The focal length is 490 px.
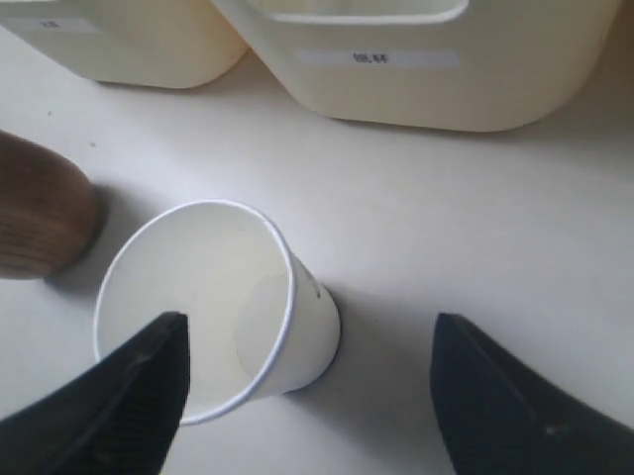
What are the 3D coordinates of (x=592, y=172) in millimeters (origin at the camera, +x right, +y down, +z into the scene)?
(116, -19, 207)

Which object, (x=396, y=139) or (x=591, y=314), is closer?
(x=591, y=314)

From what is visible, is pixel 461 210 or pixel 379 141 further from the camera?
pixel 379 141

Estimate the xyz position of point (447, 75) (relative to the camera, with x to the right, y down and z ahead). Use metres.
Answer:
(0.049, -0.052, 0.181)

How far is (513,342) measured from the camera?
196 mm

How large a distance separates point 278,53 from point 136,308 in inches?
4.53

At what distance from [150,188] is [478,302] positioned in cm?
19.6

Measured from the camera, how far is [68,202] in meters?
0.262

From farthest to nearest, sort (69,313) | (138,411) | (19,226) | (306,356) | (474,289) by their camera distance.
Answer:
(69,313), (19,226), (474,289), (306,356), (138,411)

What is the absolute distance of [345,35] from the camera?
0.171m

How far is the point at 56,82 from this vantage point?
359mm

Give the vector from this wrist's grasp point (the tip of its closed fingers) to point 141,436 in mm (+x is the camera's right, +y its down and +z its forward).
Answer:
(-31, 8, -30)

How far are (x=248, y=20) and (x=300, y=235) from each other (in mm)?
106

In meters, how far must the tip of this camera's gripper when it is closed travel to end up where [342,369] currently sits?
0.104

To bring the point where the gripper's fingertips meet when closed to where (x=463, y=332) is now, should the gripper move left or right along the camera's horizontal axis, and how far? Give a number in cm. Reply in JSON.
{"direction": "right", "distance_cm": 3.2}

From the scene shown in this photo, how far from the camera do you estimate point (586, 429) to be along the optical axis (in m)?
0.071

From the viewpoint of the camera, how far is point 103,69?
306mm

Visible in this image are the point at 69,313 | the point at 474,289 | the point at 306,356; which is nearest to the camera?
the point at 306,356

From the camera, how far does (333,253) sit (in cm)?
23.7

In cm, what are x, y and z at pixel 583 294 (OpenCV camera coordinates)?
(10.5, 3.0, 19.3)

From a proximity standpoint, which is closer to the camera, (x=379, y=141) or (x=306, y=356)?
(x=306, y=356)

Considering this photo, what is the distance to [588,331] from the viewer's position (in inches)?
7.42

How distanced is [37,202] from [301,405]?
163 mm

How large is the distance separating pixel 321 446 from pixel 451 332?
0.427 feet

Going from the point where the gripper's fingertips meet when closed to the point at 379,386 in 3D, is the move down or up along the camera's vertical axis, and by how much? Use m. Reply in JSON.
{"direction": "down", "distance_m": 0.041}

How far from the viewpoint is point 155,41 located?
0.255 m

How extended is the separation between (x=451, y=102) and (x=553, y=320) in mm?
96
